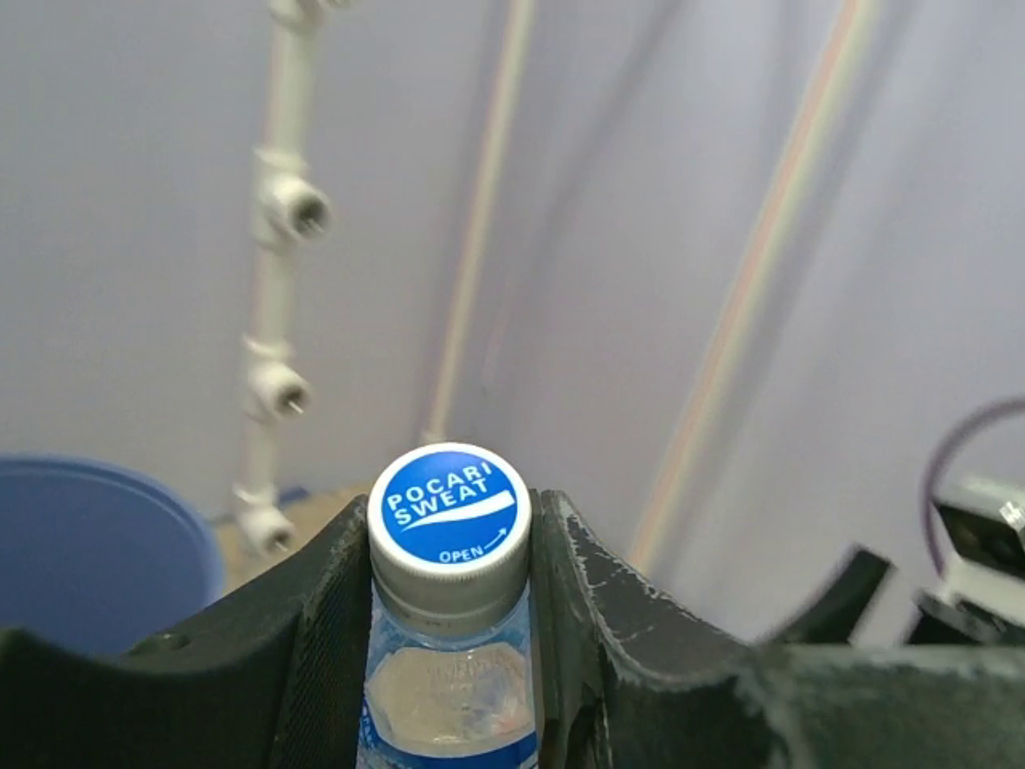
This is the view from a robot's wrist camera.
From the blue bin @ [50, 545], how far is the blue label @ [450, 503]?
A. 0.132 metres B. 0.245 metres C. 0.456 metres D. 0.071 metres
C
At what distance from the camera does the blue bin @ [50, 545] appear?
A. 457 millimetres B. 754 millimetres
A
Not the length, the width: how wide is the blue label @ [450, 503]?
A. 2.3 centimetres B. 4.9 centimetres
A
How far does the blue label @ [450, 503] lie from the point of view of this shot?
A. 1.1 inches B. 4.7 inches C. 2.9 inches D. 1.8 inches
B
